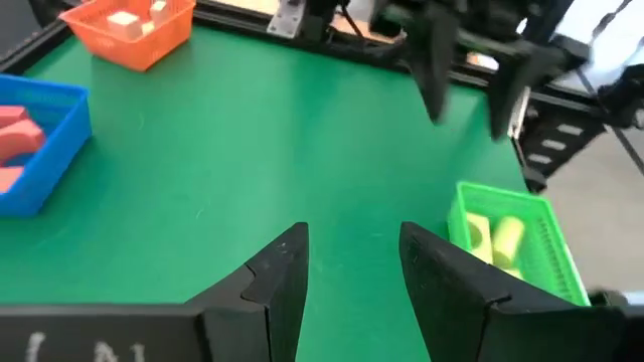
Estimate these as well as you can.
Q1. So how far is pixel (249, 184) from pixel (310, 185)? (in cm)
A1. roughly 7.4 centimetres

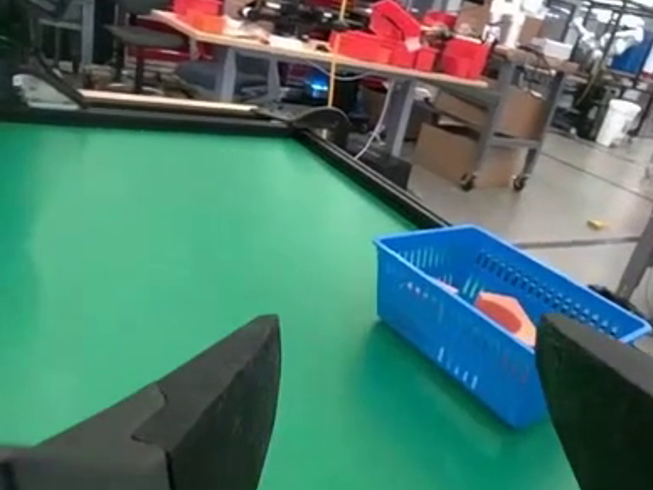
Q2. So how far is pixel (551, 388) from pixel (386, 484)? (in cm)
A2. roughly 18.0 centimetres

